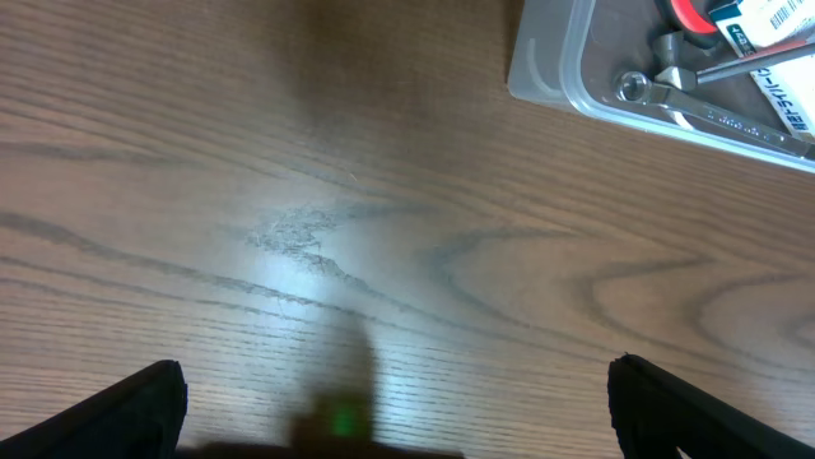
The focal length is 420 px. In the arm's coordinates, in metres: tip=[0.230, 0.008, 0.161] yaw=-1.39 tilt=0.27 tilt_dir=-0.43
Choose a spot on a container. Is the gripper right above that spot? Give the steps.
Container: at (583, 37)
Spot straight below the gripper: (366, 219)
Gap right in the image ≈ 0.077 m
Gap up in the image ≈ 0.090 m
Image right, in the arm's axes = (cos(yaw), sin(yaw)) = (cos(-1.39), sin(-1.39)) = (0.180, -0.984)
Image up, in the arm's axes = (-sin(yaw), cos(yaw)) = (0.984, 0.180)
Move = gap right × image right + gap up × image up = 0.077 × (0.180, -0.984) + 0.090 × (0.984, 0.180) = (0.102, -0.060) m
Goal = tip + move = (0.230, 0.008) + (0.102, -0.060) = (0.332, -0.052) m
Distance to move = √(0.102² + (-0.060)²) = 0.118 m
Lined up (within 0.02 m)? 0.118 ≥ 0.02, so no
